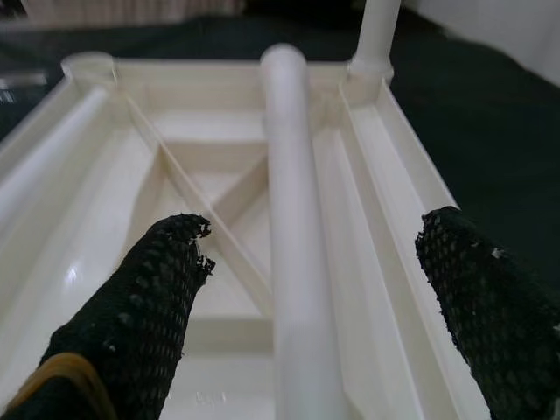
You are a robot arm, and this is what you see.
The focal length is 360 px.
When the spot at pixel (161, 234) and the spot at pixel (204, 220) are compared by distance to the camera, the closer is the spot at pixel (161, 234).
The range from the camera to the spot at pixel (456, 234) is 8.3 centimeters.
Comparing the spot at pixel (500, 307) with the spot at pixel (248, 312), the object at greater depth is the spot at pixel (248, 312).
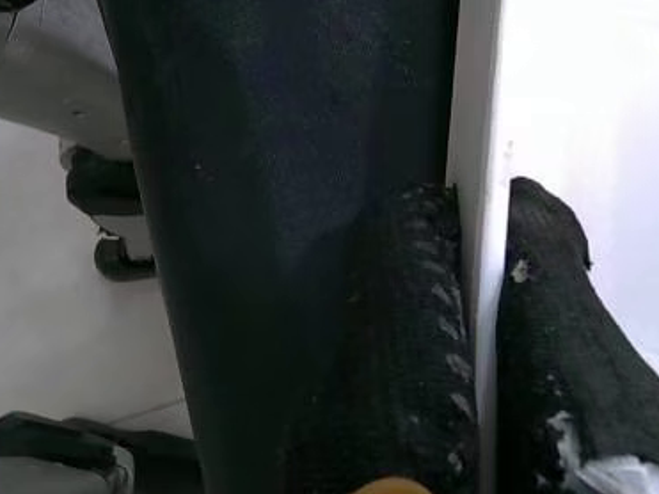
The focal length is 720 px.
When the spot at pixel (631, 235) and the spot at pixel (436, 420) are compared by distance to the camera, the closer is the spot at pixel (436, 420).
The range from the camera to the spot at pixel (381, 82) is 11.9 centimeters.
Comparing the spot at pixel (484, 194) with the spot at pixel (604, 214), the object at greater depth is the spot at pixel (604, 214).
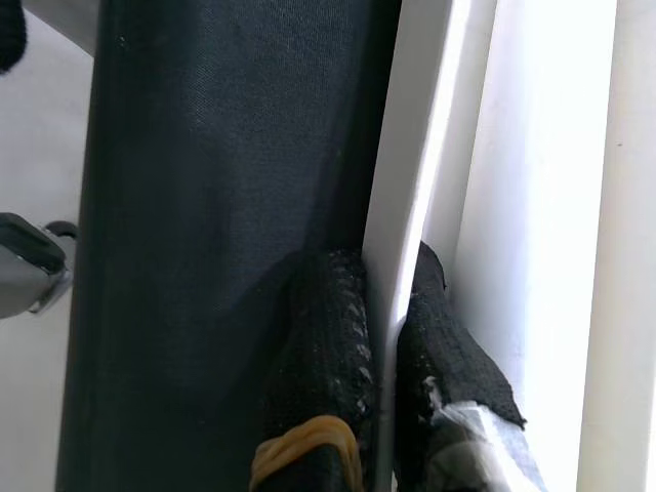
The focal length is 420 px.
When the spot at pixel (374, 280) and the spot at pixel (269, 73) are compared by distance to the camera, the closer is the spot at pixel (374, 280).
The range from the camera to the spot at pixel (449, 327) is 6.3 centimeters.
